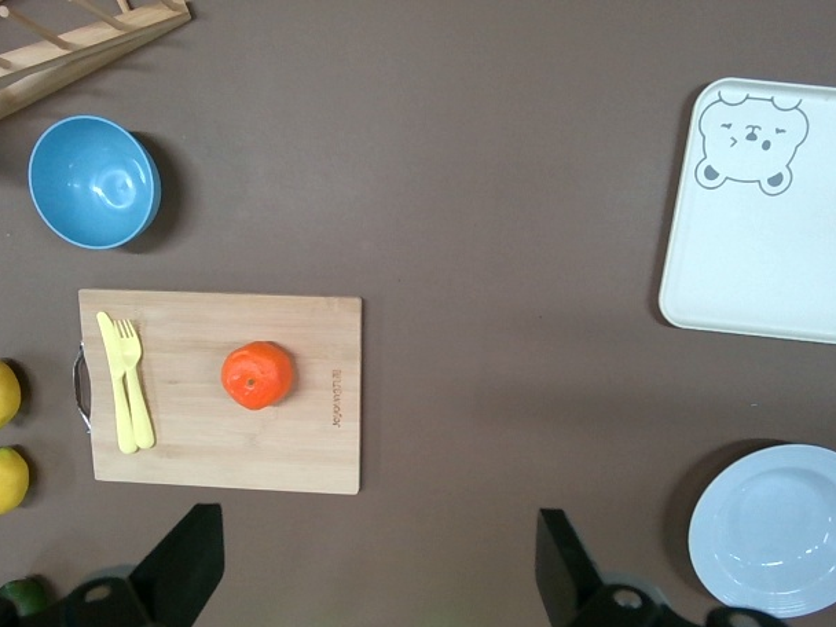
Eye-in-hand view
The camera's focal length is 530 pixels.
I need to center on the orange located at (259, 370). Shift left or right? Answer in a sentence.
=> In this image, the orange located at (259, 370) sits on the gripper's left.
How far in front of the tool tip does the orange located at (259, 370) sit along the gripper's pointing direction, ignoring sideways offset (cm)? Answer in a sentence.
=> The gripper's remaining advance to be level with the orange located at (259, 370) is 40.1cm.
